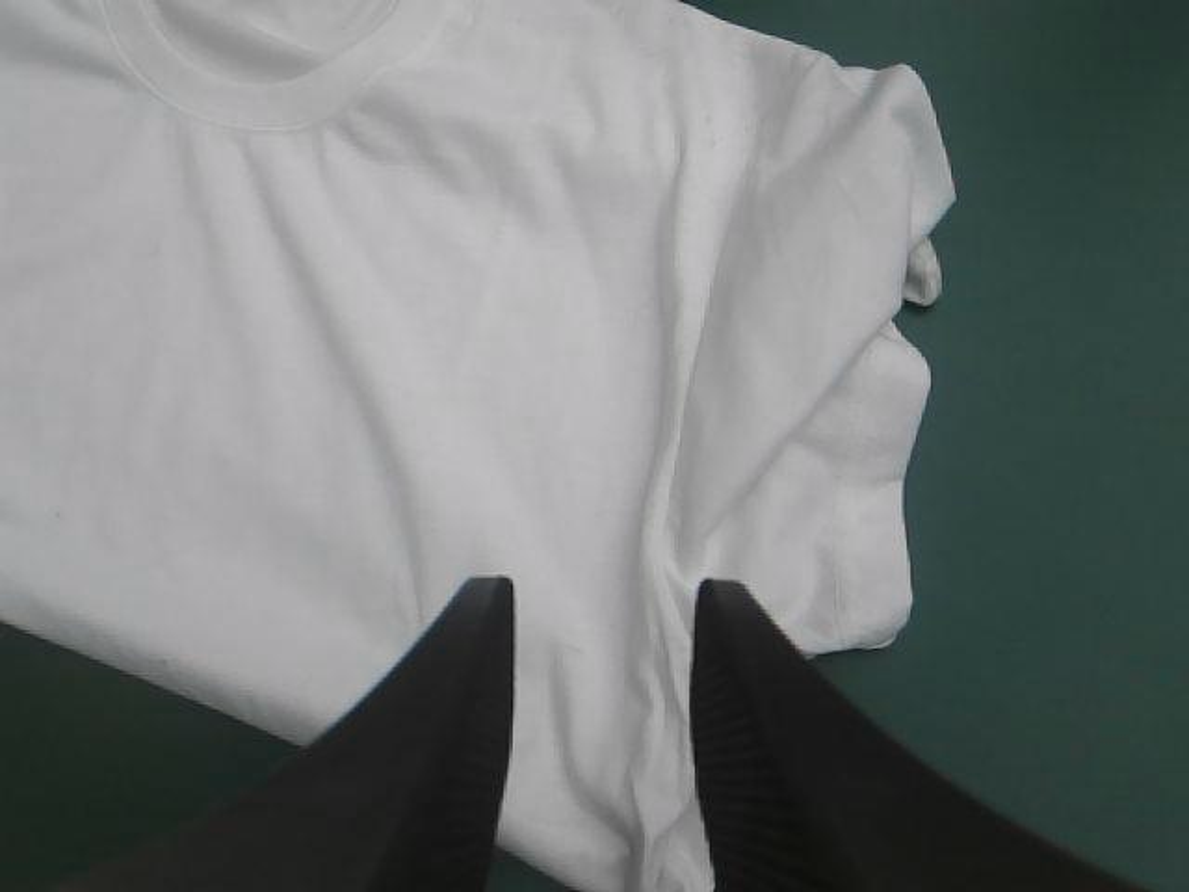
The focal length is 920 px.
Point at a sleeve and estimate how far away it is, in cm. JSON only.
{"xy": [807, 389], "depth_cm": 31.6}
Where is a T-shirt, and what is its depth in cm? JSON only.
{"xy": [405, 298], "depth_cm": 35.2}
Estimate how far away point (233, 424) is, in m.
0.346
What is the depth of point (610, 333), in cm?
33.6
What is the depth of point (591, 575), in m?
0.309
